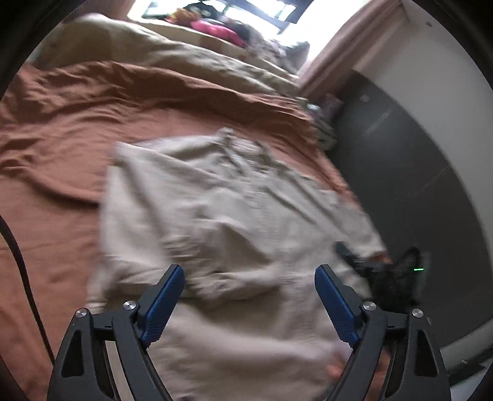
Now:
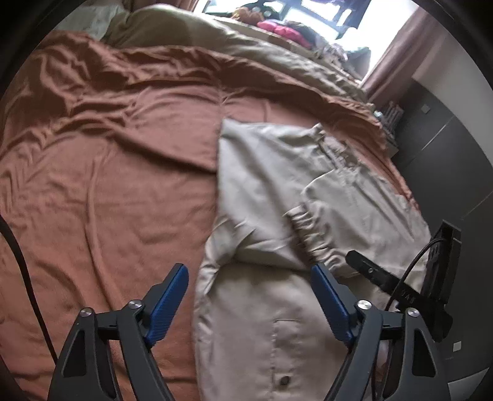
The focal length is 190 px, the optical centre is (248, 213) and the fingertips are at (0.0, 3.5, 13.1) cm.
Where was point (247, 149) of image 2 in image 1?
[134, 173]
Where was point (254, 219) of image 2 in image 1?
[129, 251]
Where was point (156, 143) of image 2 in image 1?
[57, 180]
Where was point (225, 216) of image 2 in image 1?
[101, 252]
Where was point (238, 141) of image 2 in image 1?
[126, 165]
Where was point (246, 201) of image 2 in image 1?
[124, 233]
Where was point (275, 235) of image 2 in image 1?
[150, 265]
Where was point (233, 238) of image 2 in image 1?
[108, 273]
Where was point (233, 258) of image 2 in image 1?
[117, 291]
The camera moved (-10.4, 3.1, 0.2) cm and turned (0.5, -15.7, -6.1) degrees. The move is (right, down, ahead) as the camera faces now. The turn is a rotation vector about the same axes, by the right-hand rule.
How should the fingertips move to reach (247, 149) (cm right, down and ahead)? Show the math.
In image 1: (134, 173)
Lens distortion: too large to triangulate
Depth by eye ~ 33.0 cm
Right of the camera ~ -0.2 cm
Down from the camera ~ -11.6 cm
From the fingertips = (right, down, depth) - fingertips = (-0.2, -11.6, 33.0) - (0.0, 3.5, 13.1) = (-0.2, -15.1, 19.9) cm
If I closed now, would that point be between the fingertips? no
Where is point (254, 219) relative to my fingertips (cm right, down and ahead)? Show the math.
In image 1: (129, 251)
Lens distortion: too large to triangulate
Depth by eye ~ 24.4 cm
Right of the camera = (x - centre x) * depth / focal length = (254 - 248) * 24.4 / 190 = 0.8 cm
Down from the camera = (y - centre y) * depth / focal length = (219 - 213) * 24.4 / 190 = 0.8 cm
From the fingertips = (right, down, depth) - fingertips = (0.8, 0.8, 24.4) - (0.0, 3.5, 13.1) = (0.8, -2.7, 11.3) cm
If I closed now, would that point be between the fingertips? no
